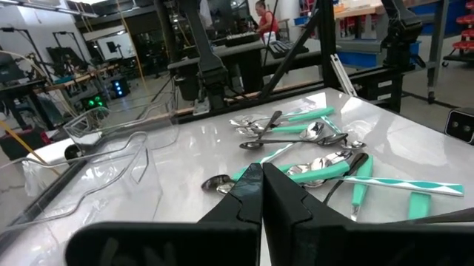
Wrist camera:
Question: If the robot pushed the dark shiny spoon at <252, 145> sideways toward the teal-and-white striped handle at <435, 188>, would it push to the left or right, as seen by the camera?
A. left
B. right
Answer: B

Question: After spinning the image half a turn, is the teal-and-white striped handle at <435, 188> on the left-hand side?
A. no
B. yes
Answer: B

